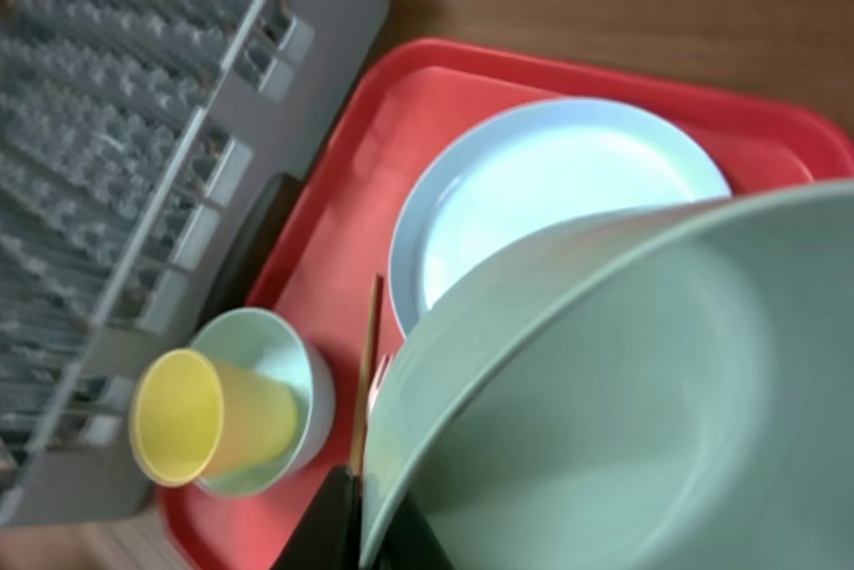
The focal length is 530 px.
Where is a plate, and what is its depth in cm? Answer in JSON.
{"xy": [567, 158], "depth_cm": 31.1}
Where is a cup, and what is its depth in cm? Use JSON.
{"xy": [224, 434], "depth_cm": 29.0}
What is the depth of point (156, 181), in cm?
49.0
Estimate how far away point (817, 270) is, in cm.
11.1
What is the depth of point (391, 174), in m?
0.378
